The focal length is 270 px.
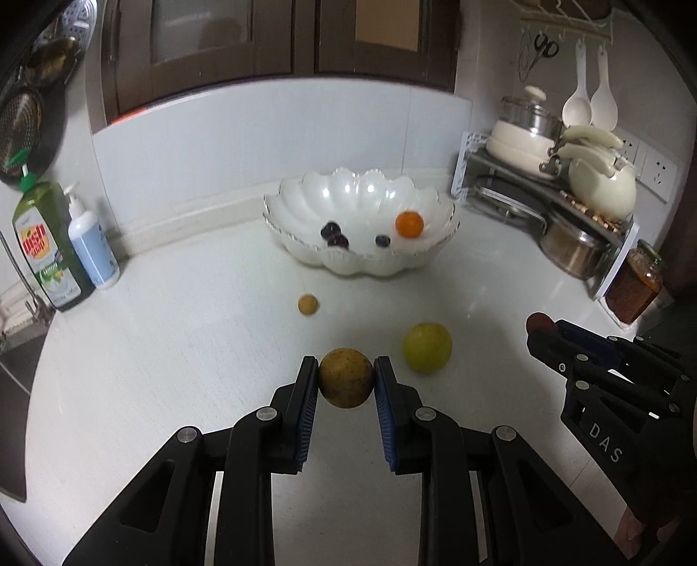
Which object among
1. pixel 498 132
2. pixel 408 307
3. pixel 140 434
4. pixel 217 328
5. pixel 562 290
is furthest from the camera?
pixel 498 132

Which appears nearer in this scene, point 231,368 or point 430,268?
point 231,368

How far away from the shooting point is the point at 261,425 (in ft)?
0.234

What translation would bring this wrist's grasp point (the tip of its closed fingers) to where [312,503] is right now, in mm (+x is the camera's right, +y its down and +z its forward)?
(-25, 124, 27)

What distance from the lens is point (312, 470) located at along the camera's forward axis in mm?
178

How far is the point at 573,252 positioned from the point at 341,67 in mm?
556

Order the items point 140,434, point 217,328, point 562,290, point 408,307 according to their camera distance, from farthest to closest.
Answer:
1. point 562,290
2. point 408,307
3. point 217,328
4. point 140,434

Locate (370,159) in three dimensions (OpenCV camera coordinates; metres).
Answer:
(0.049, -0.269, 0.483)

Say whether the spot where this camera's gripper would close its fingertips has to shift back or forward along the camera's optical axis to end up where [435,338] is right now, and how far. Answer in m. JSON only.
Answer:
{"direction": "forward", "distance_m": 0.097}

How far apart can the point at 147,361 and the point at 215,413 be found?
0.375ft

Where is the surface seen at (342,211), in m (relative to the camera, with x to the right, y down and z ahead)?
(-0.006, -0.146, 0.456)

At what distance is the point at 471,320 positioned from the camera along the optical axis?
0.296 metres

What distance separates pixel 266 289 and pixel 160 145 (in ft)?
1.002

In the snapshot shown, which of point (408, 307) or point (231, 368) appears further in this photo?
point (408, 307)

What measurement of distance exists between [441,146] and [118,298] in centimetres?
69.8

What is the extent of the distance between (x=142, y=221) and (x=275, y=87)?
0.325 meters

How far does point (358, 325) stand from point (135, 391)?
0.855 ft

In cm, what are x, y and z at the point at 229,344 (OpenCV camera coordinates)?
(-12.4, 5.2, 26.2)

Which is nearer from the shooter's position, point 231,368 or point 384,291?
point 231,368

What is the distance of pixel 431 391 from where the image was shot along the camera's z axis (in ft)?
0.759

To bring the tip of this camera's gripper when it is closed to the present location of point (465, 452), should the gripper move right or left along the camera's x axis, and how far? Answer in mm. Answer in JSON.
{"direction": "right", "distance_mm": 33}

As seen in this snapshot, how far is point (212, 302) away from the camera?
0.304 meters

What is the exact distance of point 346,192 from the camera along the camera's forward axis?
0.461 meters

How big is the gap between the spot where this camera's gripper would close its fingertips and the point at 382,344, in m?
0.147

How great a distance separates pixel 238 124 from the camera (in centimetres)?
34.1

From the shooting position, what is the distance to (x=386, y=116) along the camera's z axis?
1.405 ft

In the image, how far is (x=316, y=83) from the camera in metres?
0.340
